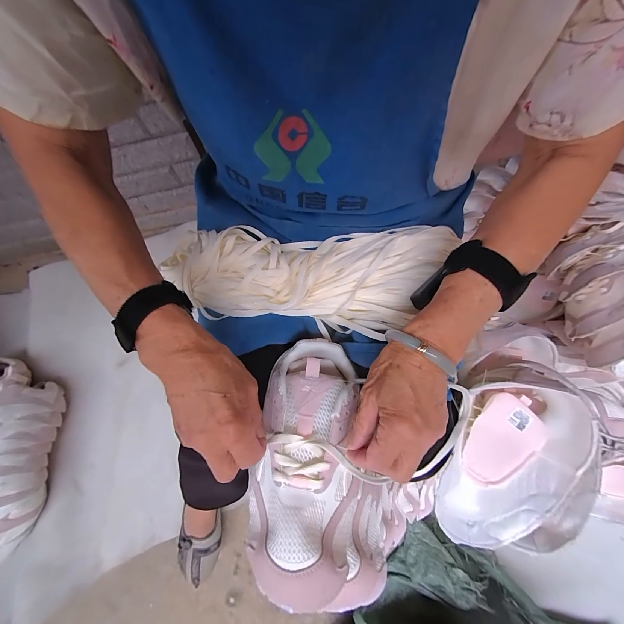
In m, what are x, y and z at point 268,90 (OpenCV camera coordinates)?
(-0.031, -0.160, 0.196)

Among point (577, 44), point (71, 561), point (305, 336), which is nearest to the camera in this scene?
point (577, 44)

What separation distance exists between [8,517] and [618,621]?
1288mm

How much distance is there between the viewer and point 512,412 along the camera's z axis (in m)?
0.37

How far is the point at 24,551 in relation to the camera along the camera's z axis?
0.60 m

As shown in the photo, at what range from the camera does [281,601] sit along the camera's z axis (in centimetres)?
22.2

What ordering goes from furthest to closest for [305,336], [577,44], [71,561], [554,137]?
[71,561] > [305,336] > [554,137] > [577,44]

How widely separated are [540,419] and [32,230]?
1184mm

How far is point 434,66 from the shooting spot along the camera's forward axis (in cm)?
17.7

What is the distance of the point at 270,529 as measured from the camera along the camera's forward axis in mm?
244

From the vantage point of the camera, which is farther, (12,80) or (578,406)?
(578,406)

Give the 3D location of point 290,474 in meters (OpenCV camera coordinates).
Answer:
(-0.021, 0.154, 0.256)

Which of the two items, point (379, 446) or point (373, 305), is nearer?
point (379, 446)

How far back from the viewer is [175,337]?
208mm

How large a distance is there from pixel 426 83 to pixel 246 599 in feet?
3.04

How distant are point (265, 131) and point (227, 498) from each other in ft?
2.14

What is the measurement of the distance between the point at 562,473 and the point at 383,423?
0.31m

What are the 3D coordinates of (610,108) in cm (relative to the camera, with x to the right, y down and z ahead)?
(19.8, -13.6, 18.0)

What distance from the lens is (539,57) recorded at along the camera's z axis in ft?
0.57

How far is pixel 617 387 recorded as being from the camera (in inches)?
21.31

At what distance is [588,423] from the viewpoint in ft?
1.06

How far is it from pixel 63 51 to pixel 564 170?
1.182 ft
